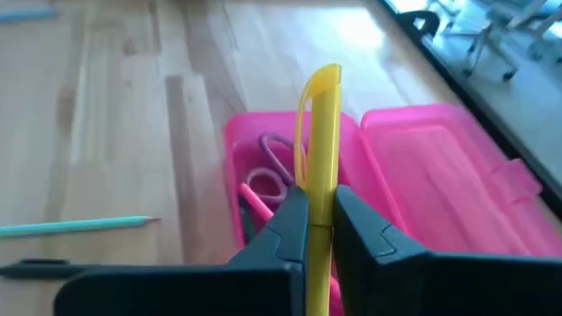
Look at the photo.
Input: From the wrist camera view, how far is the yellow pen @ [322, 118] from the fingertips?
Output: 3.0 cm
